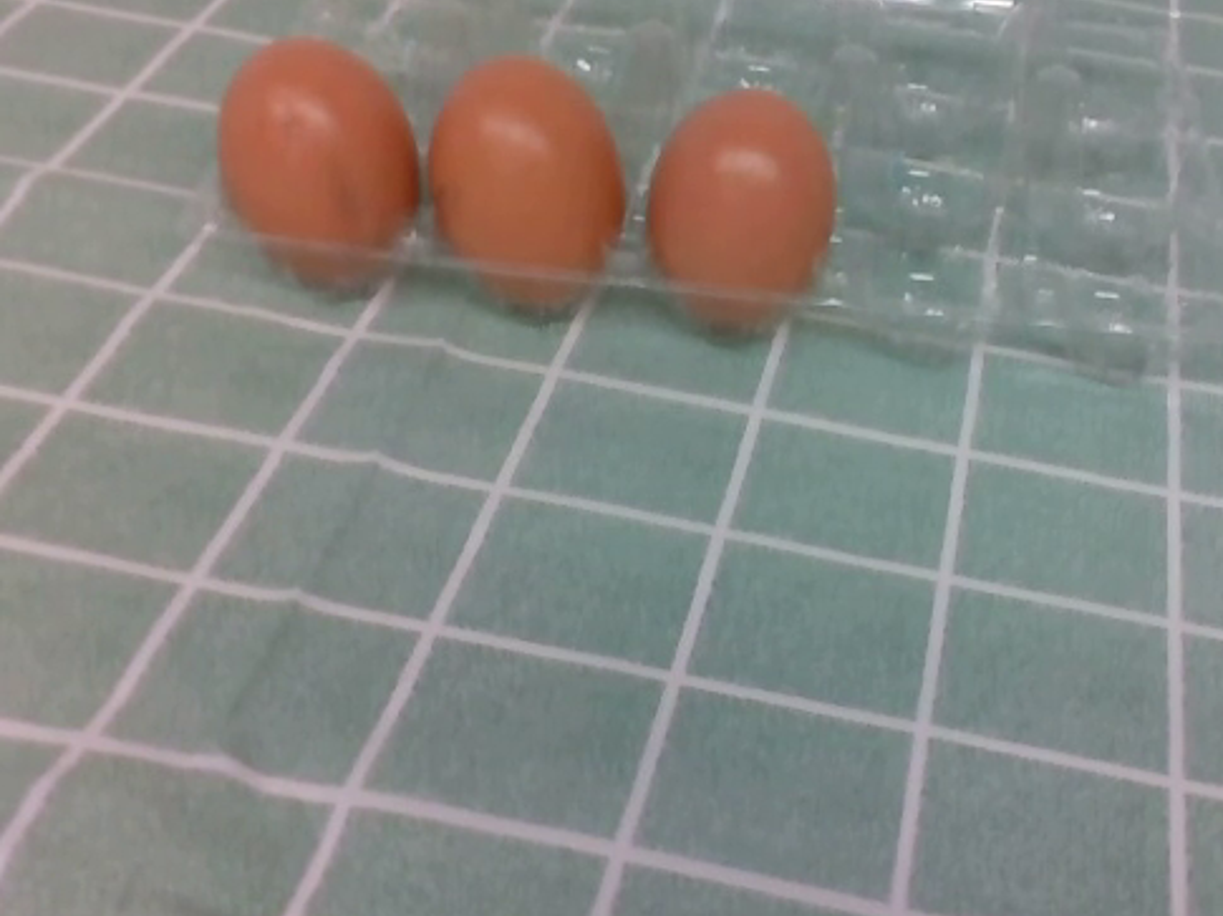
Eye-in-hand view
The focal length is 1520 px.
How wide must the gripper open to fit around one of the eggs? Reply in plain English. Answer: Close to 4.0 centimetres.
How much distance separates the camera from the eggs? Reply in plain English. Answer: Roughly 32.0 centimetres.
